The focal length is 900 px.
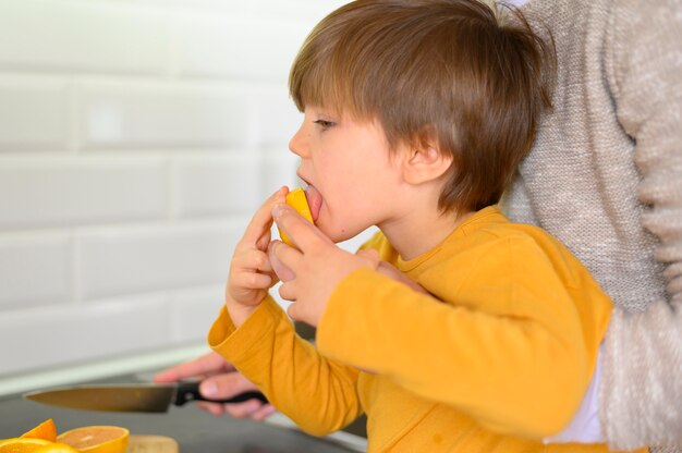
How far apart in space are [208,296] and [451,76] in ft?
2.41

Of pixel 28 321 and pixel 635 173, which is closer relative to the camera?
pixel 635 173

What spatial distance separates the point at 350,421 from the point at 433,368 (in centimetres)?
44

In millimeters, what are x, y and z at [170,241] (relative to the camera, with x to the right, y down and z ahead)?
(-264, 23, 1396)

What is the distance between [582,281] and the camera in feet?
2.65

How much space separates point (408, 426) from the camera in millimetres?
875

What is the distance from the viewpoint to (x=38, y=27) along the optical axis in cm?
122

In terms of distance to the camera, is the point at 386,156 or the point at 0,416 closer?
the point at 386,156

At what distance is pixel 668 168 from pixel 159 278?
2.79ft

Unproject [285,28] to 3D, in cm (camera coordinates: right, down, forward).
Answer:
(-9, -33, 149)

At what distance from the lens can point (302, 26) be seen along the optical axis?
59.5 inches

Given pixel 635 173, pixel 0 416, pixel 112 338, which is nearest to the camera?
pixel 635 173

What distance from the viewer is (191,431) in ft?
3.72

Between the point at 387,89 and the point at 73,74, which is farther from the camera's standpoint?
the point at 73,74

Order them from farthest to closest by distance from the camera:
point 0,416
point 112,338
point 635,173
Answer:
point 112,338, point 0,416, point 635,173

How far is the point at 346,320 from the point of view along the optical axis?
27.8 inches

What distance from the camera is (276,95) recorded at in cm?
149

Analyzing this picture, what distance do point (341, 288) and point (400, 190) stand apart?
209 millimetres

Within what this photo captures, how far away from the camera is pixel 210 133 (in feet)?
4.64

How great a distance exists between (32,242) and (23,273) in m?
0.05

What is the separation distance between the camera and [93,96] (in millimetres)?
1287

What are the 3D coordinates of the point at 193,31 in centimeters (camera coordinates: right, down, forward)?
(-23, -30, 137)

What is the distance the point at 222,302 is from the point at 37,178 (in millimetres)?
377
